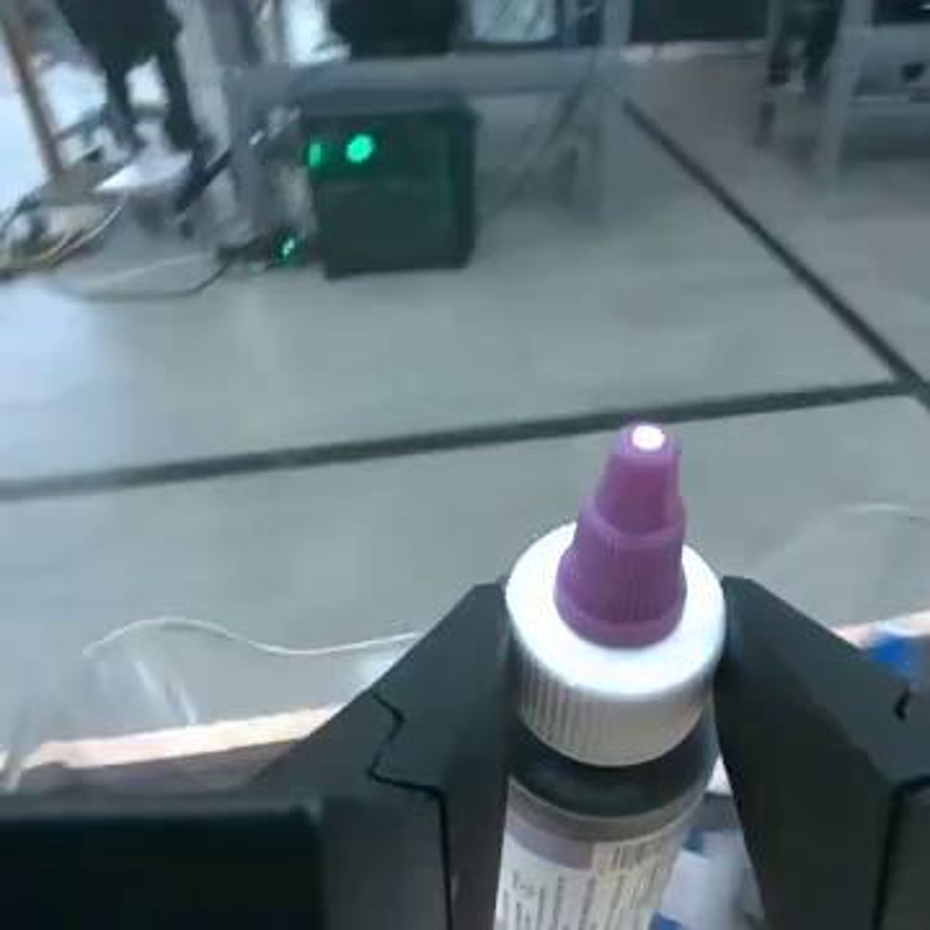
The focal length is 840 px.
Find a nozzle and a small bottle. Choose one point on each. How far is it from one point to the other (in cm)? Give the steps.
Nozzle: at (631, 528), depth ≈ 8.9 cm
Small bottle: at (613, 600), depth ≈ 9.2 cm
Difference across the image ≈ 0.8 cm
Depth difference = 9.2 − 8.9 = 0.3 cm
Total distance = √(difference across the image² + depth difference²) = √(0.8² + 0.3²) = 0.9 cm
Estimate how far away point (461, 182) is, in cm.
264.4
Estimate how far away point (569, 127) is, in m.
3.27
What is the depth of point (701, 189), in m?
3.33
